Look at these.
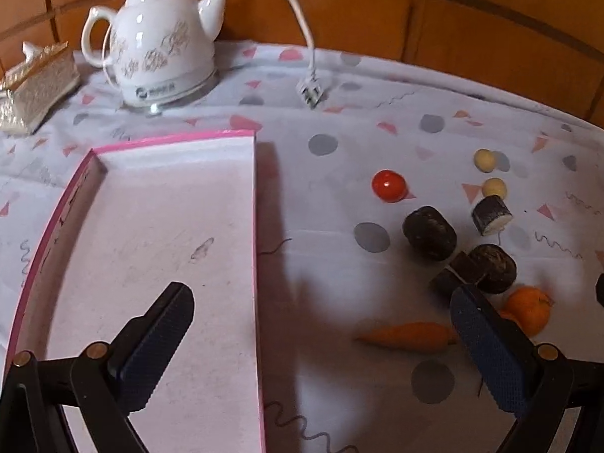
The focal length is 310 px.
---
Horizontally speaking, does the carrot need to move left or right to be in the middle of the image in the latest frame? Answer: left
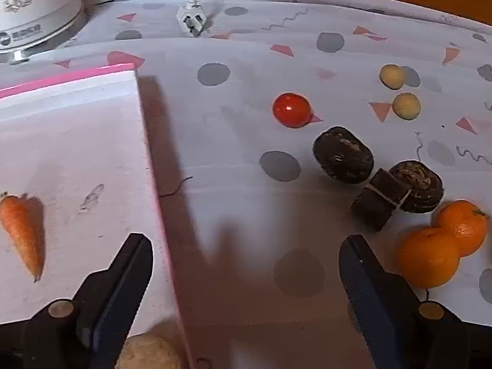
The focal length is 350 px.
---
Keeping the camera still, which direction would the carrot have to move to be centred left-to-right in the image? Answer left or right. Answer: right
